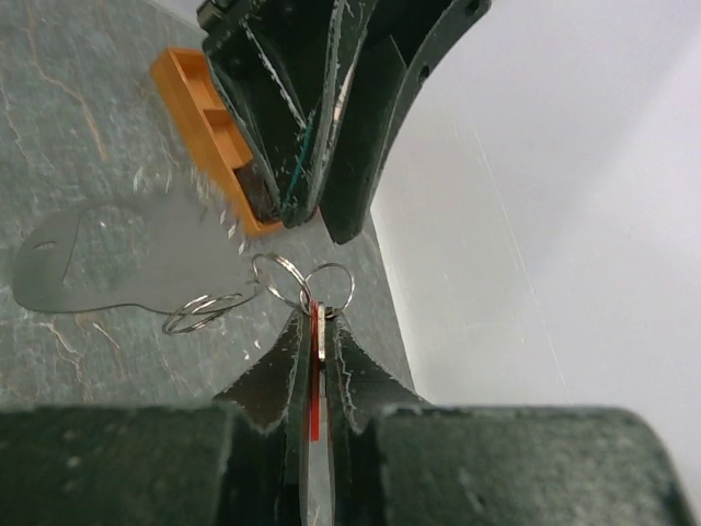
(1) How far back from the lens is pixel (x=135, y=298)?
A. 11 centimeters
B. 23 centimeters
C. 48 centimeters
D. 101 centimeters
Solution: C. 48 centimeters
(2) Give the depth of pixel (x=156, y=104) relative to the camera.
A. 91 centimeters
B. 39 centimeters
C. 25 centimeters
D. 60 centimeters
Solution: D. 60 centimeters
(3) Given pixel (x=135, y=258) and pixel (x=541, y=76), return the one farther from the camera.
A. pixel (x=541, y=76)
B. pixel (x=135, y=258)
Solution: A. pixel (x=541, y=76)
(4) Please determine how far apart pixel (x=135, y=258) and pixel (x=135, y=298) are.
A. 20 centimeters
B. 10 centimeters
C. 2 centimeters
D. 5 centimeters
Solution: D. 5 centimeters
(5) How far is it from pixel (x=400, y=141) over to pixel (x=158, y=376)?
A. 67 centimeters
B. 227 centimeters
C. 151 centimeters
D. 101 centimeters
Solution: A. 67 centimeters
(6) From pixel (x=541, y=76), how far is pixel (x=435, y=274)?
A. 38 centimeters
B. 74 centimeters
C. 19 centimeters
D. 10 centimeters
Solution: A. 38 centimeters
